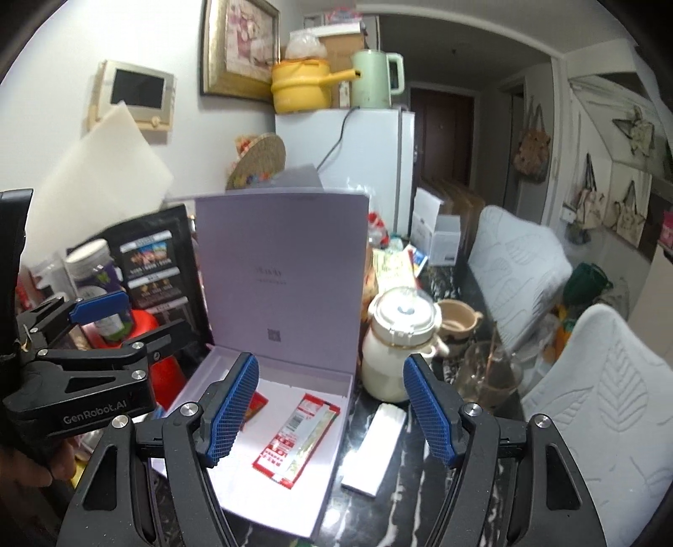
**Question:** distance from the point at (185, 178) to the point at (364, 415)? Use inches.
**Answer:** 26.3 inches

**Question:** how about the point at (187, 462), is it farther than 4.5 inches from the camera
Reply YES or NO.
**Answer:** NO

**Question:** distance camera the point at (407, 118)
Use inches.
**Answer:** 28.2 inches

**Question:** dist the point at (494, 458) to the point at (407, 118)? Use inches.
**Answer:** 36.8 inches

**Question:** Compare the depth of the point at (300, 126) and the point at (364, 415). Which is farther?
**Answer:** The point at (300, 126)

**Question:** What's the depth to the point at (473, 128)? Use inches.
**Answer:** 103.0 inches

